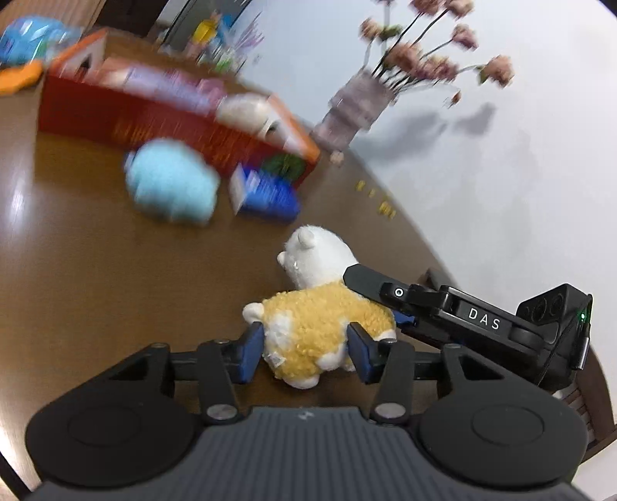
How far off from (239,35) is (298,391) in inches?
107.97

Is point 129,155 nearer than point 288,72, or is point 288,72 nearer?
point 129,155

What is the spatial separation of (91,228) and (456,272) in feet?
2.462

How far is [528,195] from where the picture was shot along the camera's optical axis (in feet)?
1.785

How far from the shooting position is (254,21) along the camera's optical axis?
69.88 inches

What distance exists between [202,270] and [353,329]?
0.131 m

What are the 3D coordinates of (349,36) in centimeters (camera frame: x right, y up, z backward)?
(19.6, 101.9, -103.5)

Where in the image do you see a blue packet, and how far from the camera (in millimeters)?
[269,192], 305 millimeters

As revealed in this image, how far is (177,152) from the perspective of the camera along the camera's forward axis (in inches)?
8.59

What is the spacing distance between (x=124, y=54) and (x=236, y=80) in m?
0.199

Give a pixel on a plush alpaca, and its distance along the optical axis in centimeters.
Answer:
(312, 328), 15.0 centimeters

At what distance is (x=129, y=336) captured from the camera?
0.465 ft

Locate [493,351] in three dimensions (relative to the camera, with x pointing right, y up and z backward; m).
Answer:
(0.103, -0.053, -0.130)

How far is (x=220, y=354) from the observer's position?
0.091 metres

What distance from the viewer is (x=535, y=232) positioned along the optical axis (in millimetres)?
529

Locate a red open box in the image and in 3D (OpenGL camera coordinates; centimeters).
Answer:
[154,119], at (-14.2, 12.7, -21.7)

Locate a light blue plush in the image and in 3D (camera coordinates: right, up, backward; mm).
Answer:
(173, 185), at (-104, 56, -203)

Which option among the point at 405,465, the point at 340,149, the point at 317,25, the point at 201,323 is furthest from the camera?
the point at 317,25

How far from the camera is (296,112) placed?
123.3 centimetres

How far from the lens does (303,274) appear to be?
0.189m

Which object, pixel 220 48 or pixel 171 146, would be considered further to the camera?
pixel 220 48
